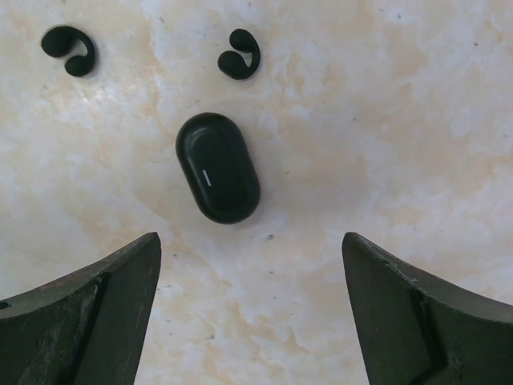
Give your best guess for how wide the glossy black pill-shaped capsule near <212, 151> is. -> 0.038 metres
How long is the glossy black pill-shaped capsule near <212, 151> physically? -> 0.066 metres
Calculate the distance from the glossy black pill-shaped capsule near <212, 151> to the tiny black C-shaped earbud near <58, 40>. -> 0.100 metres
